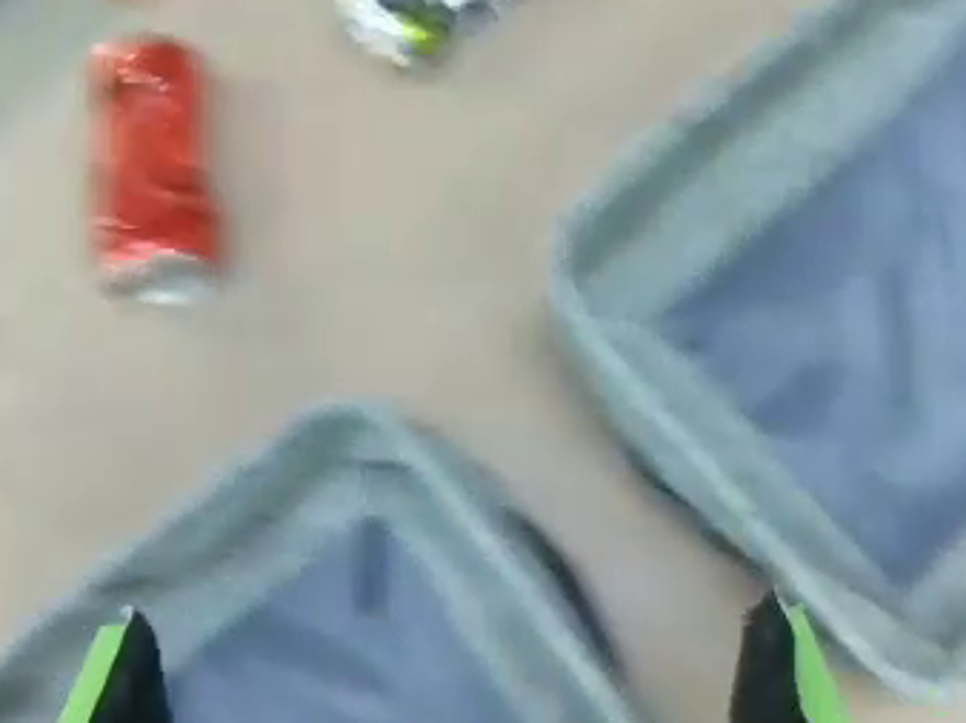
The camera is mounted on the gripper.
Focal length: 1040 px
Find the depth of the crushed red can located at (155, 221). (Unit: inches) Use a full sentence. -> The camera is separated from the crushed red can located at (155, 221) by 18.1 inches.
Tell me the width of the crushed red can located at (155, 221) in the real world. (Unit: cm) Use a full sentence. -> The true width of the crushed red can located at (155, 221) is 5.5 centimetres.
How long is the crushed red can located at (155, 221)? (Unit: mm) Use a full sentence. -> In real life, the crushed red can located at (155, 221) is about 128 millimetres long.
